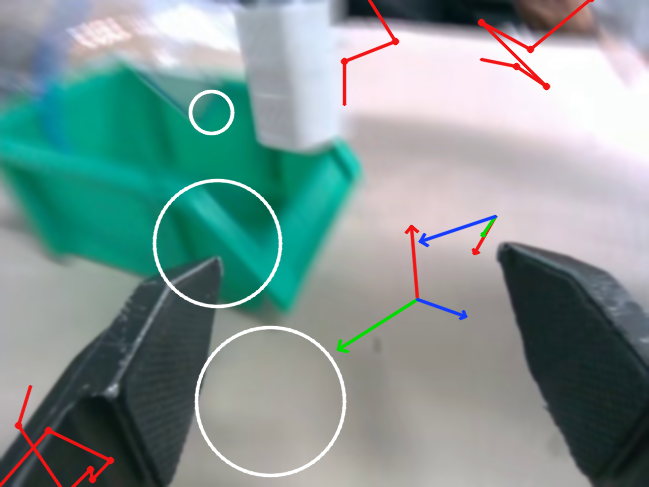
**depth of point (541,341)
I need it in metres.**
about 0.082 m

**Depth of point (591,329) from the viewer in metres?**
about 0.067 m

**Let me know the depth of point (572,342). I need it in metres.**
about 0.071 m

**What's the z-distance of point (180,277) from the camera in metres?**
about 0.079 m

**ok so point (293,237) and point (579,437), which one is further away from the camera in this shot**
point (293,237)

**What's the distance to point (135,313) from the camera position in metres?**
about 0.067 m

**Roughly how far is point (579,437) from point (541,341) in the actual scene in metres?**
about 0.019 m

